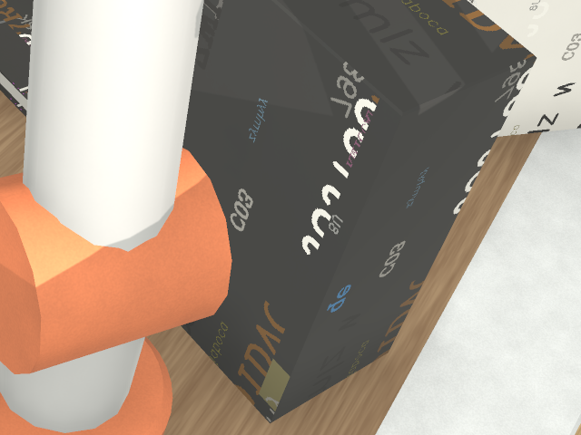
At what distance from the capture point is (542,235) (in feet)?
2.016

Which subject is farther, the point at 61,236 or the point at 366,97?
the point at 366,97

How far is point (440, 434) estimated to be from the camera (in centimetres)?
51.3

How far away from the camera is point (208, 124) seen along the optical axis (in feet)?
1.490

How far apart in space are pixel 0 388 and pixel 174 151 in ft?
0.382

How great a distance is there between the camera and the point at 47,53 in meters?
0.336

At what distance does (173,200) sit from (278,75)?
6.5 centimetres

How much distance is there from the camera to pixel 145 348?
45.6 cm

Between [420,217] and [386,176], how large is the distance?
1.94 inches

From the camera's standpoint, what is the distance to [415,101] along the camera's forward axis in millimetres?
389

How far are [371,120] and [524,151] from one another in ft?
0.902

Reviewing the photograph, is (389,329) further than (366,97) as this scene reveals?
Yes

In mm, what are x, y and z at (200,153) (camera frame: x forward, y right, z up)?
(464, -32, 23)

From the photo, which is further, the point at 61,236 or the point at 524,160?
the point at 524,160

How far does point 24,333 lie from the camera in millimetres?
370

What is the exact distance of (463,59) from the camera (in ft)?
1.351

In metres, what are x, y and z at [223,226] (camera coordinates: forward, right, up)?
(0.388, -0.020, -0.003)
